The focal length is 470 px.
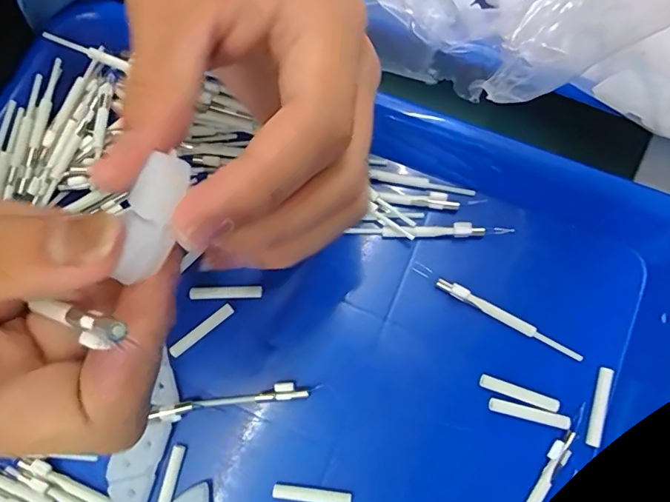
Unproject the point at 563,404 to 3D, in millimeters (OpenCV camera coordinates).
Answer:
(99, 67, 203)

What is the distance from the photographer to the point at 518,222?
0.22 metres

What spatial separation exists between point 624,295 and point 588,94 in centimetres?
9.2

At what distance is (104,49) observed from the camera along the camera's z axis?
0.765 feet

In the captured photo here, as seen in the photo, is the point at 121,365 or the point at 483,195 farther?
the point at 483,195

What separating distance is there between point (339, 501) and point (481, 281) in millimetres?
117

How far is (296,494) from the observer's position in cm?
19.9

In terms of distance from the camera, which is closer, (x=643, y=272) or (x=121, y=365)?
(x=121, y=365)

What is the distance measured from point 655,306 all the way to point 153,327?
8.01 inches

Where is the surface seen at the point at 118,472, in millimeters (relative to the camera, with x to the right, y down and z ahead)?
(-92, 95, 199)

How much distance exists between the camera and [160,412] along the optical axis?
0.20 meters

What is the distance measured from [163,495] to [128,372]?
0.12 m

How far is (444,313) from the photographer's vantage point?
8.50 inches

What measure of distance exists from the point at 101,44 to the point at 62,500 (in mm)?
213

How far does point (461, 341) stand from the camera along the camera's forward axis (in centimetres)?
21.2

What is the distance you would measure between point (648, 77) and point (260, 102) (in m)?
0.16

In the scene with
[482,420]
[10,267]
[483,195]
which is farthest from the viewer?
[483,195]

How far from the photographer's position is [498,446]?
0.20 m

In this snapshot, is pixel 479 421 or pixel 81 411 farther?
pixel 479 421

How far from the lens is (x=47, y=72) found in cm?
22.9

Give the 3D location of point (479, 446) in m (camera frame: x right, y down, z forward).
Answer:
(0.062, 0.084, 0.201)

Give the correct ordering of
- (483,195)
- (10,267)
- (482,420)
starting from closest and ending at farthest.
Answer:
1. (10,267)
2. (482,420)
3. (483,195)

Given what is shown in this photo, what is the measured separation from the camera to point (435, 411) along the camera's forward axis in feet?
0.68
